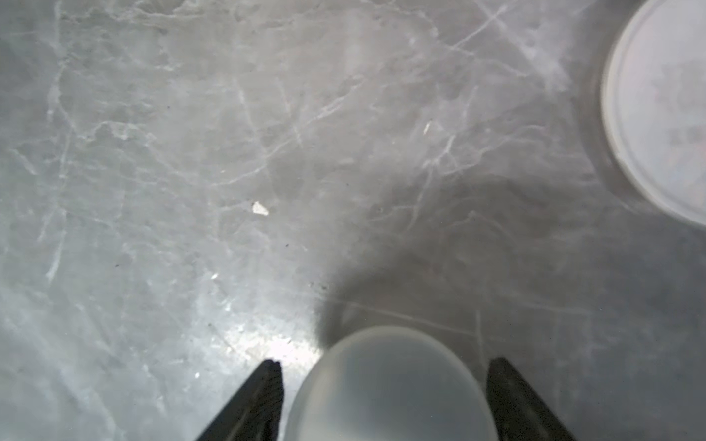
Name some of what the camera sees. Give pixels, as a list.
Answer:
- clear lid (388, 424)

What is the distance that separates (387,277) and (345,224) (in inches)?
0.85

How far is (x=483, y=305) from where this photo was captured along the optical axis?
10.4cm

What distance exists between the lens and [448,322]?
10.7 centimetres

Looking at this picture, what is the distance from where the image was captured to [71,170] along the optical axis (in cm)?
14.0

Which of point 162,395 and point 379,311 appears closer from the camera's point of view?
point 379,311

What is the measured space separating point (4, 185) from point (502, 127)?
198 millimetres

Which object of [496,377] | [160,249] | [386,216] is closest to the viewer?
[496,377]

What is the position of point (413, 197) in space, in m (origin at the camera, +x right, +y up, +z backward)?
(0.020, 0.007, -0.107)

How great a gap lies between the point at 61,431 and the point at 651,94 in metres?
0.24

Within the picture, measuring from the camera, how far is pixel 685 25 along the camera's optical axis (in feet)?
0.28

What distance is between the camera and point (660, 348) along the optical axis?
0.09 m

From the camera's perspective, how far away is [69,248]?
0.14m

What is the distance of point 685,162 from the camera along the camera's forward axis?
0.283 feet

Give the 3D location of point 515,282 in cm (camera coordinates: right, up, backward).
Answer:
(5.0, -1.8, -10.2)

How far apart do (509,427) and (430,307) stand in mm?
37

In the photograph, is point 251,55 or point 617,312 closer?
point 617,312

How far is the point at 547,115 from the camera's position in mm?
96
